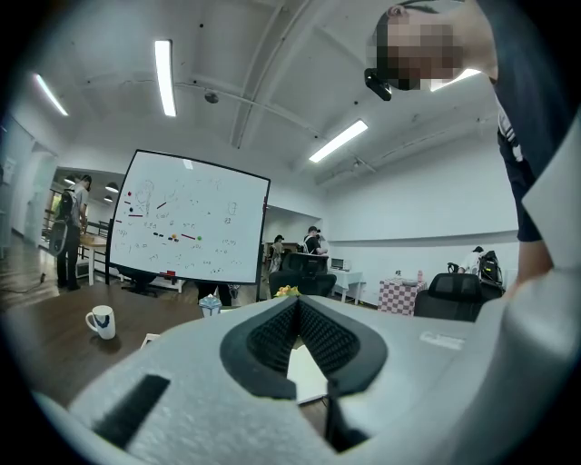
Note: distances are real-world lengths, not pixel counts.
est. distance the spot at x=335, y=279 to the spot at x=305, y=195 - 3.06 m
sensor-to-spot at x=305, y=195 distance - 3.74 m
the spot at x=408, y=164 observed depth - 2.09 m
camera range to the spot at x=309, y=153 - 2.95 m
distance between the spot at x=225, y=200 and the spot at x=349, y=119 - 2.42 m
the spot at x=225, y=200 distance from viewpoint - 0.97 m
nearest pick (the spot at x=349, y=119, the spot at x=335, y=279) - the spot at x=335, y=279
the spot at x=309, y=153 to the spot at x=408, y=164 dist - 2.15 m
